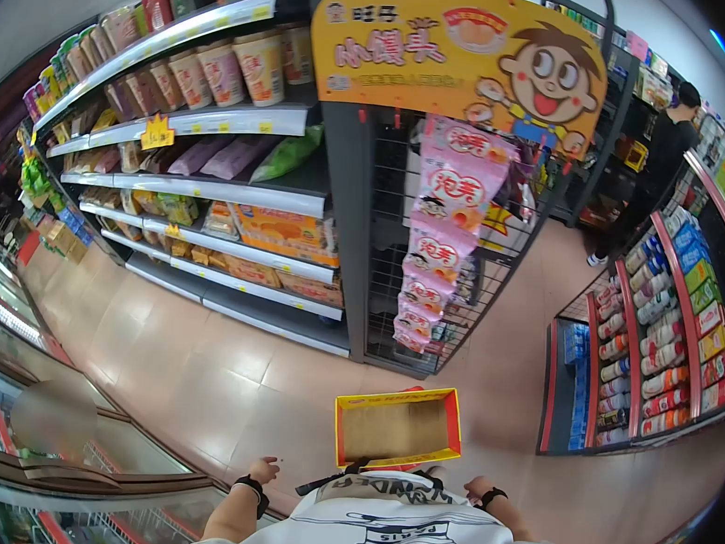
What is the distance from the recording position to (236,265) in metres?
0.99

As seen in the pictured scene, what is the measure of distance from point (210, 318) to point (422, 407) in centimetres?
130.8

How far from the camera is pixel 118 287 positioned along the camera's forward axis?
160.6cm

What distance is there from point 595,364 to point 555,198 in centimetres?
133.8

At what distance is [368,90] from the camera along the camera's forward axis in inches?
11.78

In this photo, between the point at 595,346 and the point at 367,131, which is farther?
the point at 595,346

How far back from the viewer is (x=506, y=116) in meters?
0.26

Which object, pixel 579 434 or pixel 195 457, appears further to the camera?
pixel 195 457

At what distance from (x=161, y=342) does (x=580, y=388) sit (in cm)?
235.5

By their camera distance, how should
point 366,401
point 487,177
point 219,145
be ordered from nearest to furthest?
1. point 487,177
2. point 219,145
3. point 366,401

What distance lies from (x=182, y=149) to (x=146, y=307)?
5.010ft

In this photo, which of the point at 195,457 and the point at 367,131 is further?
the point at 195,457

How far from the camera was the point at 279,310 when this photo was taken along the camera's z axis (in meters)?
1.32

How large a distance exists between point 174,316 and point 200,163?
1354 millimetres

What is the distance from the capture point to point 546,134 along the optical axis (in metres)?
0.26

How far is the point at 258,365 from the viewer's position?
1.38 metres

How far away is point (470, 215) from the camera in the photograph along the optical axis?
38.5 centimetres

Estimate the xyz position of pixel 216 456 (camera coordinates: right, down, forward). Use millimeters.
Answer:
(-699, 913, 1056)

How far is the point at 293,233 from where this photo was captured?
68.8cm

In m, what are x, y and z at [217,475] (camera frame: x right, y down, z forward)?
(-0.677, 0.988, 0.986)

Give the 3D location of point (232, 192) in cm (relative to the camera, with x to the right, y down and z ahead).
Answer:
(-29.2, -18.1, 58.3)

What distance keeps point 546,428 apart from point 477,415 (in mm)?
388

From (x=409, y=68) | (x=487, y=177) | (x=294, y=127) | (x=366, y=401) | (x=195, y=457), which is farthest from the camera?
(x=195, y=457)
